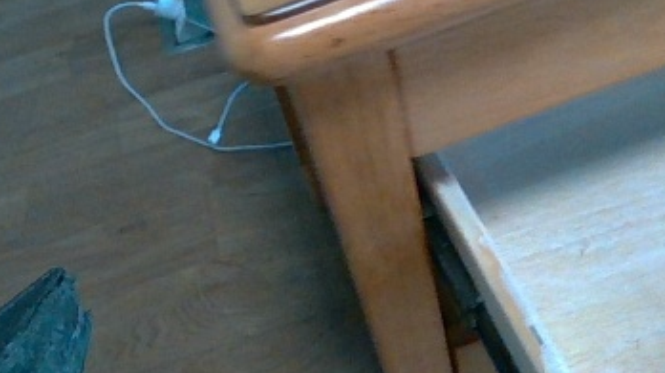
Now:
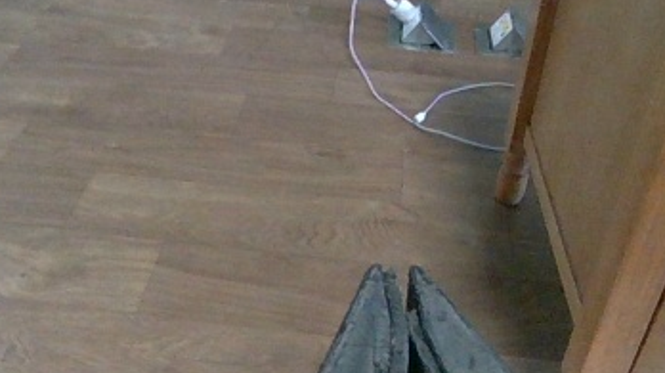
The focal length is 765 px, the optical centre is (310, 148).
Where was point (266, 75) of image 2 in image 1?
[44, 151]
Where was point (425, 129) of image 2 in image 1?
[223, 149]
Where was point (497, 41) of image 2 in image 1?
hidden
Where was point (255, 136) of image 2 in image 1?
[47, 237]
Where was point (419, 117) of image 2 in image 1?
[214, 137]
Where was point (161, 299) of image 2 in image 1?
out of view
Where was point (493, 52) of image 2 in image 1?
hidden
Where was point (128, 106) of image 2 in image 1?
out of view
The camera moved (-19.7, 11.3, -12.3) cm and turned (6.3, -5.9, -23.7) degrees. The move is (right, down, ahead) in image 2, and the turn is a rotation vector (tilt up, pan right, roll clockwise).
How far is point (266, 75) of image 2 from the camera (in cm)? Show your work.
Same point in image 1: (44, 151)
Lens distortion: small
Without the rotation = (44, 151) rotated by (-6.3, 5.9, 23.7) degrees = (131, 143)
Disparity in x = 131 - 266 = -135 px
Pixels from centre = 131 - 310 = -179 px
Depth = (focal length · move right - pixels from centre · move ahead) / disparity = (765 · (-19.7) - (-179) · (-12.3)) / (-135) = (-15070.5 - 2201.7) / (-135) = -17272.2 / (-135) = 127.9 cm
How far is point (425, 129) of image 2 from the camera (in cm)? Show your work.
Same point in image 1: (223, 149)
Lens distortion: small
Without the rotation = (223, 149) rotated by (-6.3, 5.9, 23.7) degrees = (290, 212)
Disparity in x = 290 - 425 = -135 px
Pixels from centre = 290 - 310 = -20 px
Depth = (focal length · move right - pixels from centre · move ahead) / disparity = (765 · (-19.7) - (-20) · (-12.3)) / (-135) = (-15070.5 - 246) / (-135) = -15316.5 / (-135) = 113.5 cm
